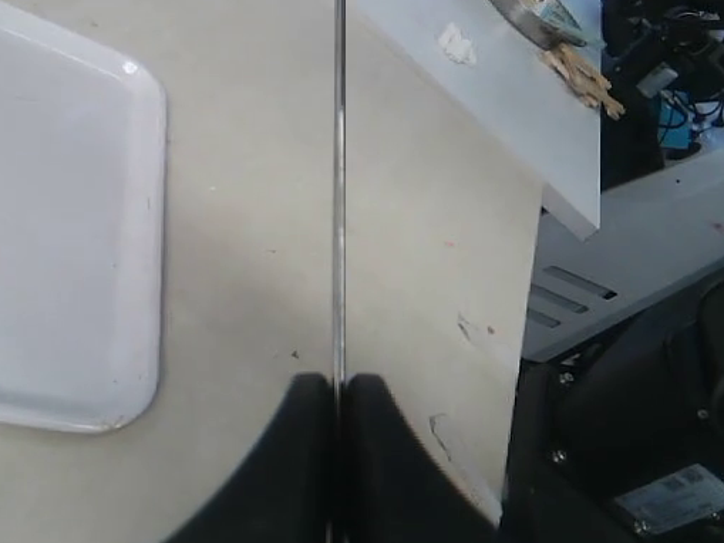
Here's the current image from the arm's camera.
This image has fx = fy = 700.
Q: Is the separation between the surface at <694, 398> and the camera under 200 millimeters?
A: nope
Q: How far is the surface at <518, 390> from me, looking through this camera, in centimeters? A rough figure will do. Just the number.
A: 50
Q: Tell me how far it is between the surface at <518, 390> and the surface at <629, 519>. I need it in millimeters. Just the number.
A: 101
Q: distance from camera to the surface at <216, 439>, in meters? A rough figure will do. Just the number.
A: 0.32
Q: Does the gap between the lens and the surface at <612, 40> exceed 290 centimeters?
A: nope
